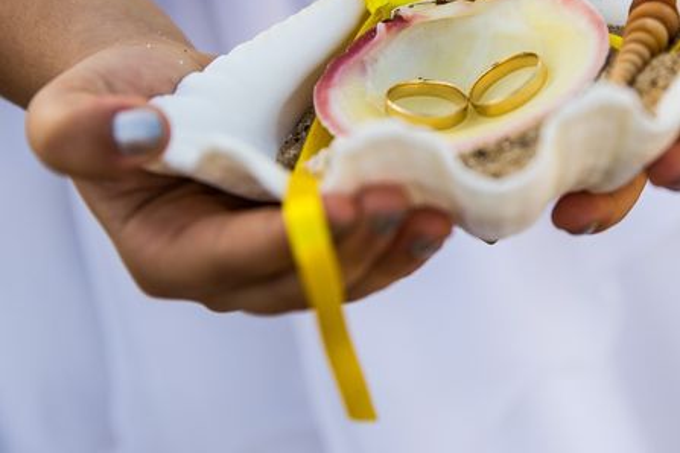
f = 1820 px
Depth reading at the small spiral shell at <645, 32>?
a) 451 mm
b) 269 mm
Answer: a
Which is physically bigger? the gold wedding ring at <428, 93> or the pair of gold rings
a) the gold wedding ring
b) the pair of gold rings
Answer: b
